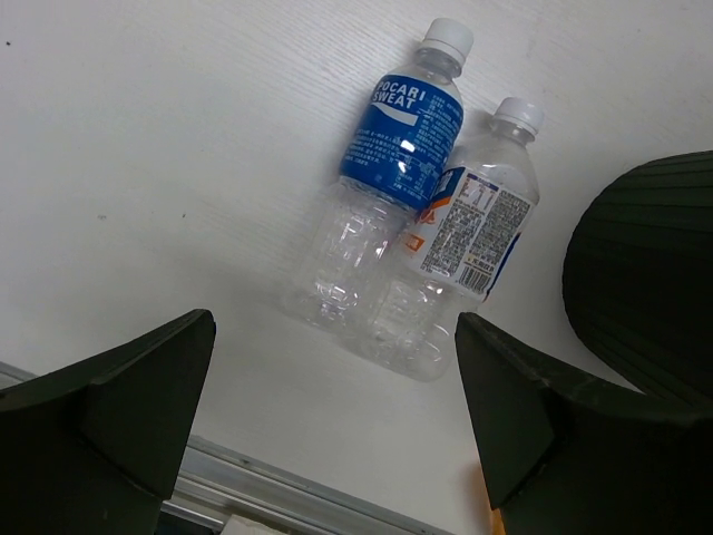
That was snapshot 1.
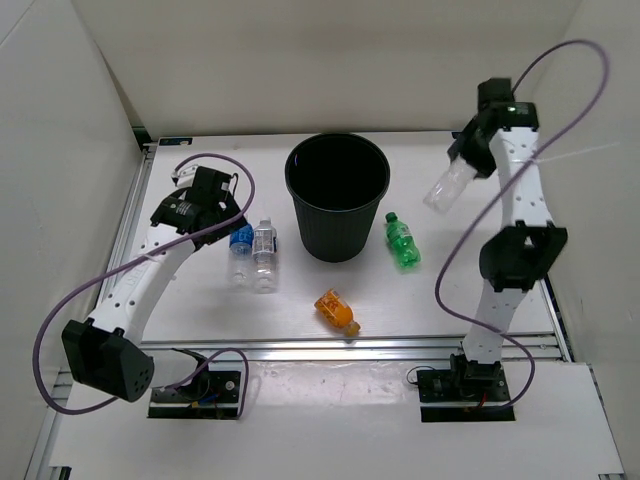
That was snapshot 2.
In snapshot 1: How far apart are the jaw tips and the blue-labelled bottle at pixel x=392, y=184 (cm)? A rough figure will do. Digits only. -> 13
